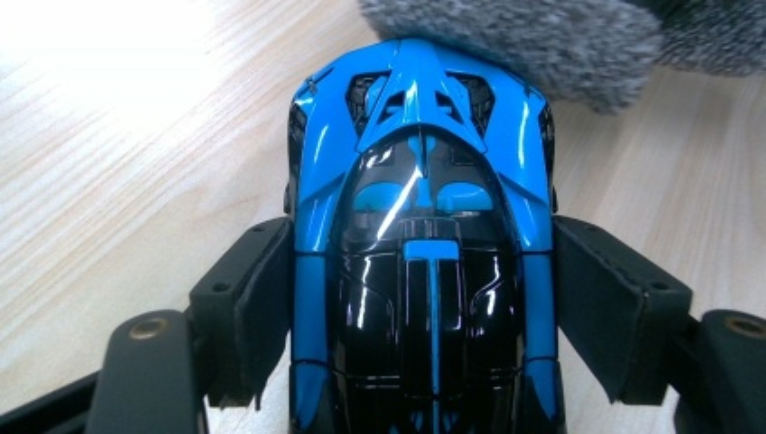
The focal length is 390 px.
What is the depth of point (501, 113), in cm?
8.9
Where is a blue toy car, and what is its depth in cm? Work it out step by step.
Location: (418, 194)
Endpoints: (296, 240), (550, 234)
Apparent span = sqrt((550 - 296)^2 + (240 - 234)^2) = 254 px
Actual span: about 5.4 cm
Depth = focal length * actual span / apparent span = 390 * 5.4 / 254 = 8.3 cm
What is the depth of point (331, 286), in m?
0.081
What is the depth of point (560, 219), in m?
0.086
